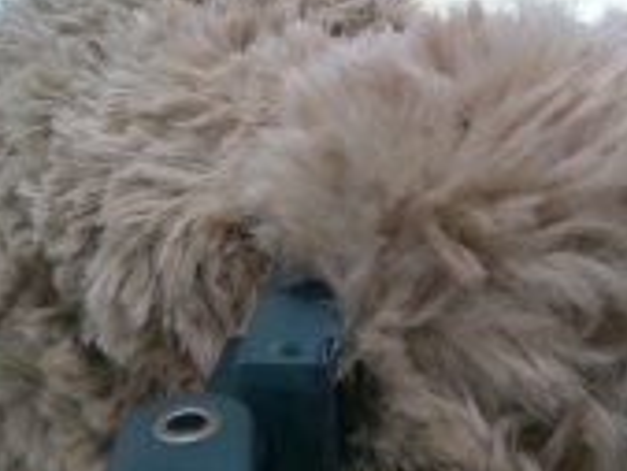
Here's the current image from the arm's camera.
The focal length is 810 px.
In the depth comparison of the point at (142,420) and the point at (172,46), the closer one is the point at (142,420).
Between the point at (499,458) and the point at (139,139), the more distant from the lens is the point at (139,139).
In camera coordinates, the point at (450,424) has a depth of 76mm.
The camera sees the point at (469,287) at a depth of 80mm.
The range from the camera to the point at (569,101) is 86mm.
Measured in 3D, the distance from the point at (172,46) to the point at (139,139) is 34mm.
